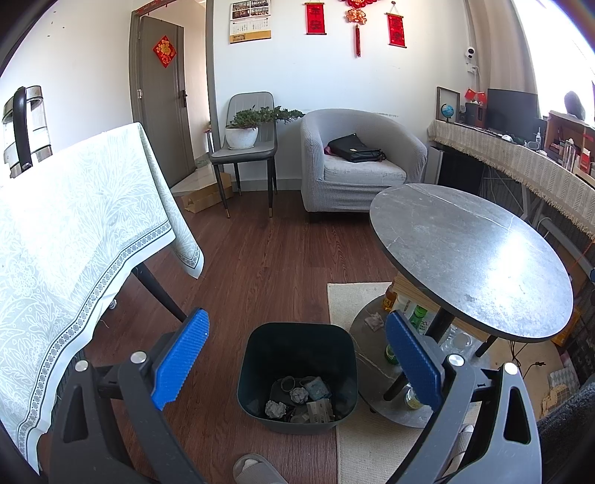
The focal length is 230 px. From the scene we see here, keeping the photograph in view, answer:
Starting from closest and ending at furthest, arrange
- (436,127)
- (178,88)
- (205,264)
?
(205,264), (436,127), (178,88)

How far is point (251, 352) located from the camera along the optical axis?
0.447 m

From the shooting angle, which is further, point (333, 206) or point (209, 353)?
point (333, 206)

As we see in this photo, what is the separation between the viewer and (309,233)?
4.260 ft

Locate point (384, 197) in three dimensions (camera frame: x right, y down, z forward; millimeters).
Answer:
(184, -101, 439)

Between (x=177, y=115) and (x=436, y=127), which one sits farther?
(x=177, y=115)

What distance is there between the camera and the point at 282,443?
449 mm

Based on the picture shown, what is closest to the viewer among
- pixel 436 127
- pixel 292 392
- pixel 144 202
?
pixel 144 202

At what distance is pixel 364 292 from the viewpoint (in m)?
0.914

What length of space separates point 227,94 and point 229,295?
1479mm

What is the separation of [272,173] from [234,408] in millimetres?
1236

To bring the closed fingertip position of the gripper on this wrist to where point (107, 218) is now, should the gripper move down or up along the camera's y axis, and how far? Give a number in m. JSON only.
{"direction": "up", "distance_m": 0.087}

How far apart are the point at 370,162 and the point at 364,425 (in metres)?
1.299

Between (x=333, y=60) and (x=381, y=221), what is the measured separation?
158.9cm

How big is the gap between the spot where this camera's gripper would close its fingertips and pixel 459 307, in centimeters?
19.9

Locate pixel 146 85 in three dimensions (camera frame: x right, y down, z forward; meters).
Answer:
(-1.443, -1.557, 1.439)

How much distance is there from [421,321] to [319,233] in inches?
36.09

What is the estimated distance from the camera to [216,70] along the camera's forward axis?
1.297 metres

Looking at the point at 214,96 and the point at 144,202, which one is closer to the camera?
the point at 144,202

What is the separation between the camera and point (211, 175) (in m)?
2.382

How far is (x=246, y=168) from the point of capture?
1.765 m

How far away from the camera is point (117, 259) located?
1.125 feet

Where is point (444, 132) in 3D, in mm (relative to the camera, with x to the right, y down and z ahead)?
(1123, -862, 1297)

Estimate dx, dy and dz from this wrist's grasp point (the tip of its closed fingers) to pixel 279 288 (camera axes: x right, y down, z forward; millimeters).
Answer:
(-70, 142, 828)

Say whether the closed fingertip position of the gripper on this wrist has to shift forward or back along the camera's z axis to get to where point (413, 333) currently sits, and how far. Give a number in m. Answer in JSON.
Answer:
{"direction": "back", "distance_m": 0.044}

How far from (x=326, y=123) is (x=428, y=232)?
1344mm

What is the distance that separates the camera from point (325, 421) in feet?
1.529
